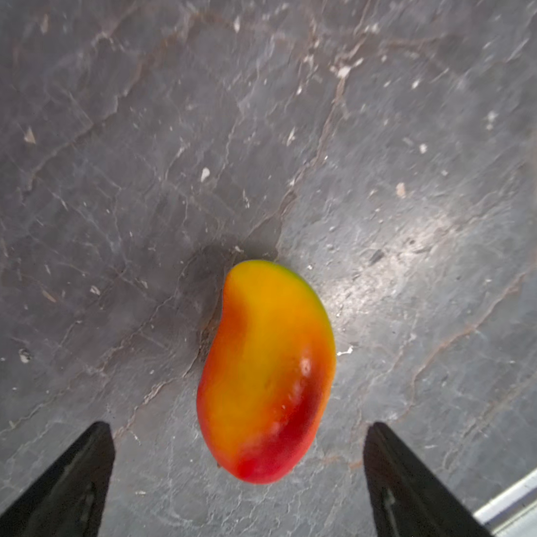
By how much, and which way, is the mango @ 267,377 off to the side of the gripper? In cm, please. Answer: right by 1.2 cm
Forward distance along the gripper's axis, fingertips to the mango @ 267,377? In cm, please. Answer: roughly 2.3 cm
